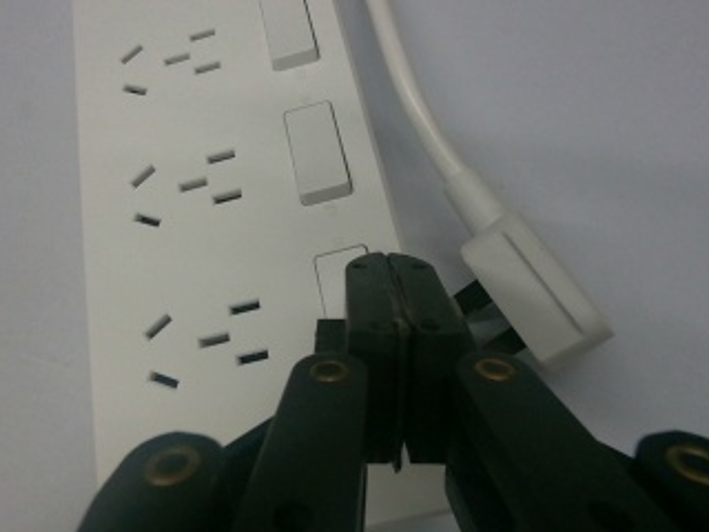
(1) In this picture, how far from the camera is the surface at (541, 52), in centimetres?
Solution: I'd estimate 16.1 cm.
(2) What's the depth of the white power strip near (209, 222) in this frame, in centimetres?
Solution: 12.8 cm, roughly.
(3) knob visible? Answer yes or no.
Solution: no
